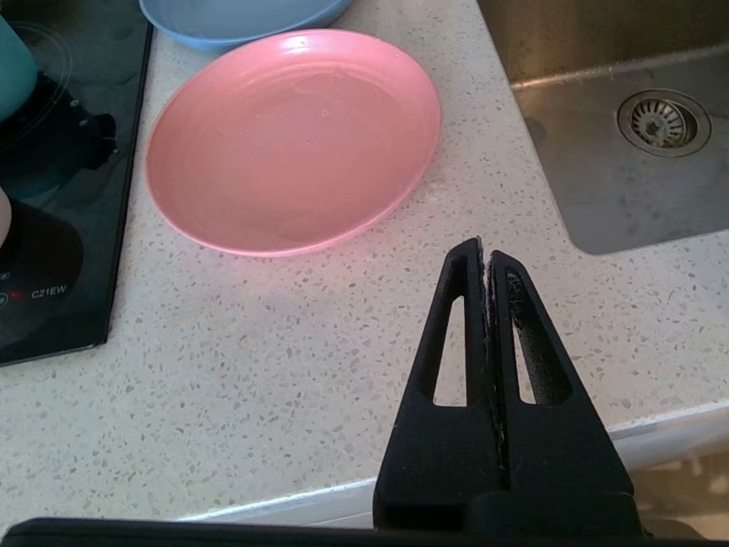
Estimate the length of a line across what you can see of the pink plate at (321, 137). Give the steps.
Physical size: about 19.9 cm
Edge pixels: (145, 176), (440, 111)
Apparent size = sqrt((440 - 145)^2 + (176 - 111)^2) = 302 px
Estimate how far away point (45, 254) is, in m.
0.33
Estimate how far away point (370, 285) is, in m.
0.30
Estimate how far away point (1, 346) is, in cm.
29.7
